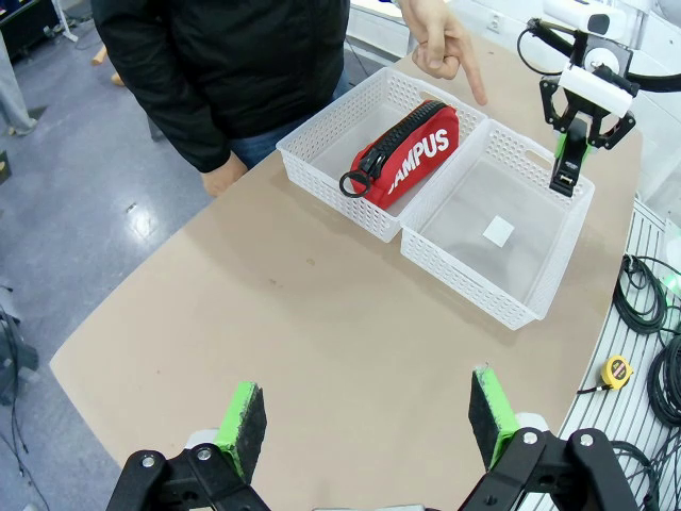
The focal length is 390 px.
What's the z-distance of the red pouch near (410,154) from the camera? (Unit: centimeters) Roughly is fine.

Estimated at 53 centimeters.

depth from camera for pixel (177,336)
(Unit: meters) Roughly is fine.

That's 0.46 meters.

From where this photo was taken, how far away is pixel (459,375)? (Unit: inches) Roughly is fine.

18 inches or so.

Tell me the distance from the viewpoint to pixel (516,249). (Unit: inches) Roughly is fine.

About 21 inches from the camera.

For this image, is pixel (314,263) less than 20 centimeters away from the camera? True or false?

False

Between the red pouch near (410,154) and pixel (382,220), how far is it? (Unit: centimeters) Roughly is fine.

Approximately 12 centimeters.

